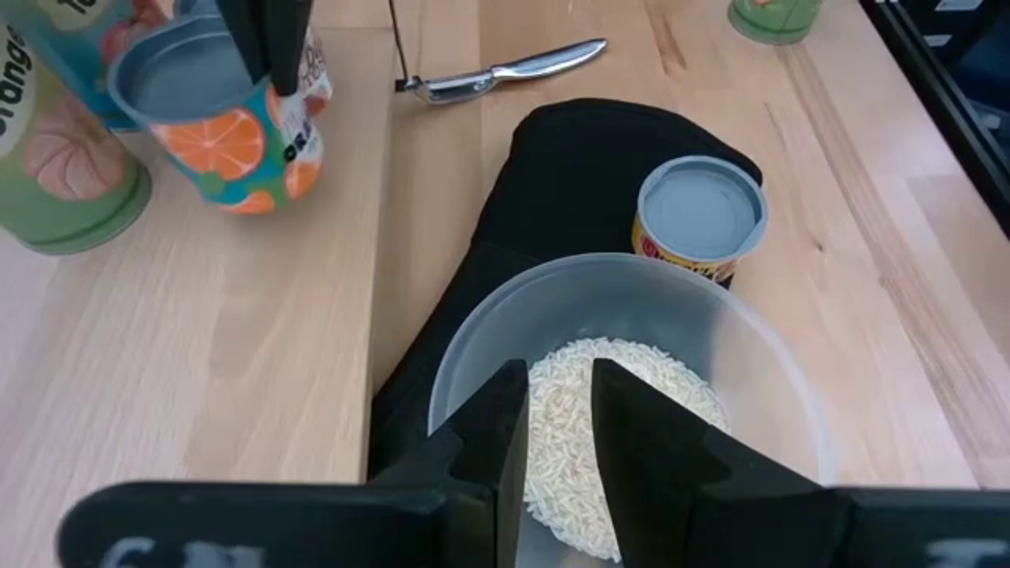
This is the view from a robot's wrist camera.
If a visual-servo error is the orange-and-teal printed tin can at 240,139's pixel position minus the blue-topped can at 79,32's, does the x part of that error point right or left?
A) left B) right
B
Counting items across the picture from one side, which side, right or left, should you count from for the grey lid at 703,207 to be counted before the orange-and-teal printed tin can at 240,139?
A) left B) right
B
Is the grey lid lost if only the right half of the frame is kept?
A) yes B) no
B
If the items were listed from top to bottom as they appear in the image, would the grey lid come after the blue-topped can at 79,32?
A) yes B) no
A
